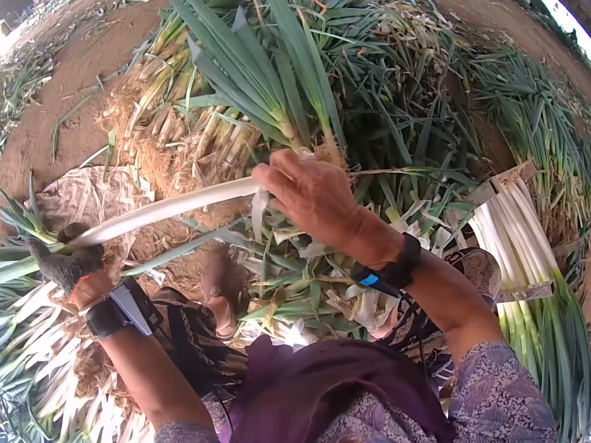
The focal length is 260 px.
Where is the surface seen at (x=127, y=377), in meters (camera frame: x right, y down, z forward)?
(-0.186, 0.182, 0.215)

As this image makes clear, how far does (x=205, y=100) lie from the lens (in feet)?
1.99

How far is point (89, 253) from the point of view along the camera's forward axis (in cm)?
24.9

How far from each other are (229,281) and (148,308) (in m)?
0.47

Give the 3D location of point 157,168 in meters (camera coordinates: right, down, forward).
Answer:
(-0.409, -0.164, 0.695)

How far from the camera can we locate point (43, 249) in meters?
0.21

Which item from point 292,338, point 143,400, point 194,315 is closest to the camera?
point 143,400

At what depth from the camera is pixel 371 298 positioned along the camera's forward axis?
0.57 metres

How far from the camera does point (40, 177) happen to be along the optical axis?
84.3cm

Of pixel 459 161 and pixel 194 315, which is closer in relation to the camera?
pixel 194 315

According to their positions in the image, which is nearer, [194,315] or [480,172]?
[194,315]

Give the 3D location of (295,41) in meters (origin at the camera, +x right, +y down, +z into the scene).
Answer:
(0.017, -0.423, 0.515)

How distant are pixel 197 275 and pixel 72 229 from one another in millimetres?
513

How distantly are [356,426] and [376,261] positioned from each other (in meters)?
0.18

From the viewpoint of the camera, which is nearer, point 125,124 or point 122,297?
point 122,297

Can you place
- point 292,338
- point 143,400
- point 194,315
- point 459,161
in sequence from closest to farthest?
point 143,400 → point 194,315 → point 292,338 → point 459,161

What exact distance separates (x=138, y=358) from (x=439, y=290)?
35.6cm

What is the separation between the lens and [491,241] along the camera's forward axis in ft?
1.69

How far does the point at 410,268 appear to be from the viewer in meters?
0.27

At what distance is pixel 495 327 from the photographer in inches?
8.79

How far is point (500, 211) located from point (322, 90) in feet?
1.85

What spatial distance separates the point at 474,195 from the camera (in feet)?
1.70

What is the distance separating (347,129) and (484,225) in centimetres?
50.6
